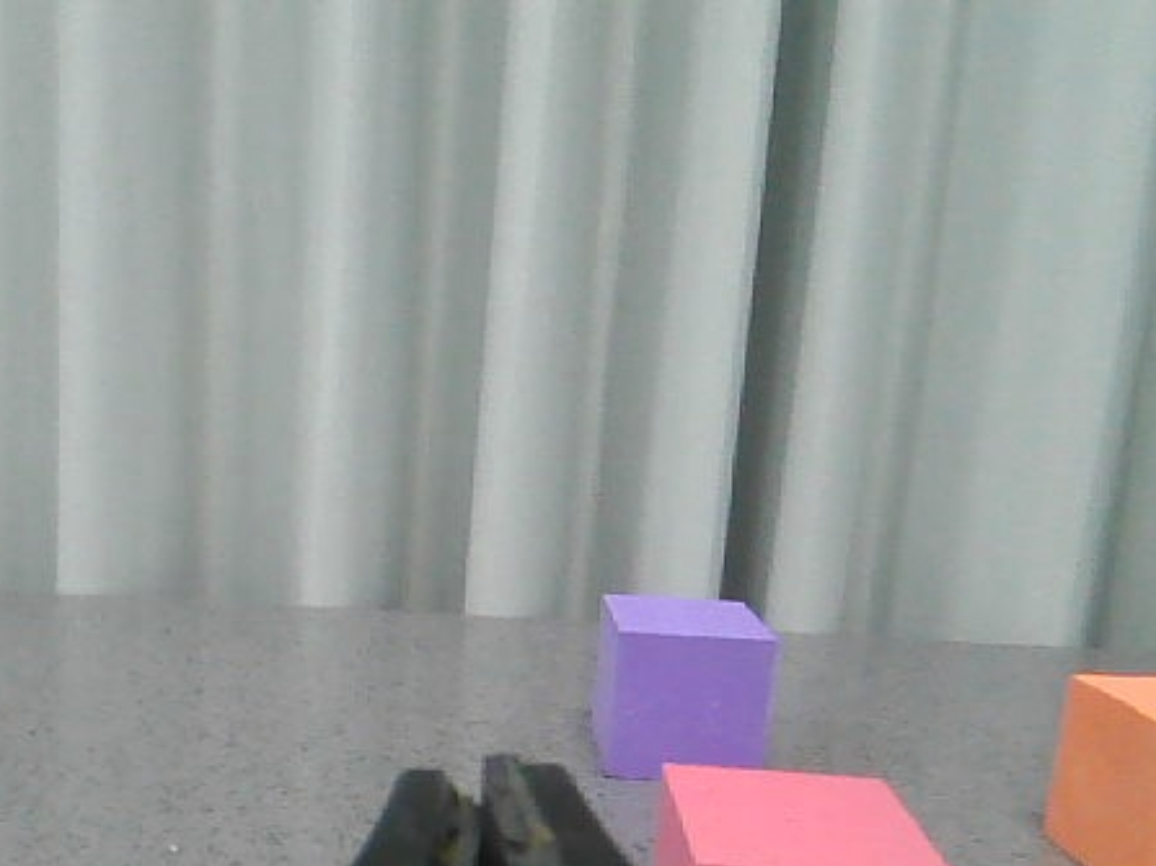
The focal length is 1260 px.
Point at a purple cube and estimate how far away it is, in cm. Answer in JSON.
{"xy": [684, 683], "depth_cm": 48.6}
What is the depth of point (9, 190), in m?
0.699
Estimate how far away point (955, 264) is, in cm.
72.4
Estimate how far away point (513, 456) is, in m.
0.708
